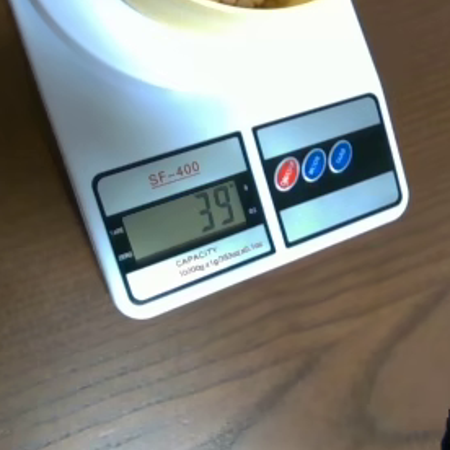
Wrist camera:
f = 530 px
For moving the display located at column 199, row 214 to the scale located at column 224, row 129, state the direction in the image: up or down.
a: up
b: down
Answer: a
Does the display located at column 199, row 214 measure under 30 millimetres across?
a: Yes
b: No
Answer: a
